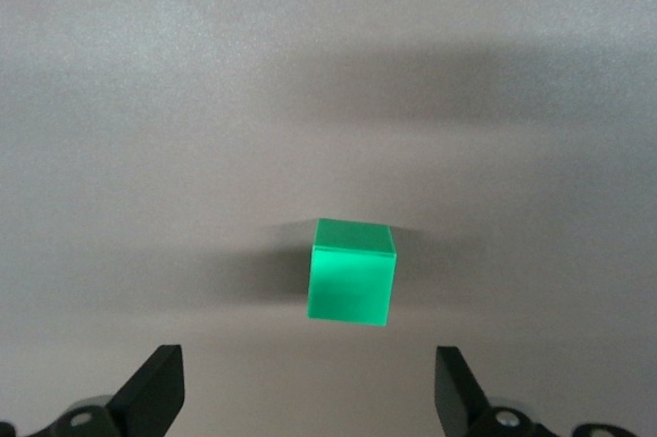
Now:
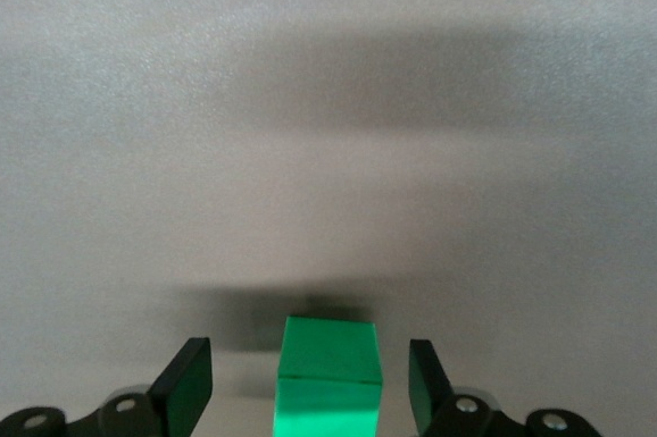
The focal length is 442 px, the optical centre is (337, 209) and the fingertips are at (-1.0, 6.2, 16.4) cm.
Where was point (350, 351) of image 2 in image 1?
[369, 238]
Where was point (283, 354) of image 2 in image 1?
[316, 238]
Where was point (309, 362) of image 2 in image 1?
[337, 243]
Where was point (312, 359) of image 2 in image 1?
[339, 241]
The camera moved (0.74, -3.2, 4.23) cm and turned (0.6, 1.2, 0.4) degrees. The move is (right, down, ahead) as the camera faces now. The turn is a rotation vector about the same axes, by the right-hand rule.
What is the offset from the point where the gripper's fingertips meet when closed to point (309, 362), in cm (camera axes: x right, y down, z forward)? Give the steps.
Same point in image 1: (337, 243)
Lens distortion: small
Without the rotation = (337, 243) rotated by (-0.6, -1.2, -0.4) degrees = (328, 248)
Parallax in y = 248 - 362 = -114 px
Pixels from centre = 248 - 209 = 39 px
Depth = (focal length × move down - pixels from centre × move ahead) / parallax = (442 × (-3.2) - 39 × 4.23) / (-114) = (-1414.4 - 164.97) / (-114) = -1579.37 / (-114) = 13.9 cm
Right of the camera = (x - centre x) × depth / focal length = (309 - 337) × 13.9 / 442 = -0.9 cm
Down from the camera = (y - centre y) × depth / focal length = (362 - 209) × 13.9 / 442 = 4.8 cm
Offset = (right, down, depth) - fingertips = (-0.9, 4.8, 13.9) - (-1.0, 6.2, 16.4) = (0.1, -1.4, -2.5) cm
Between the fingers? maybe
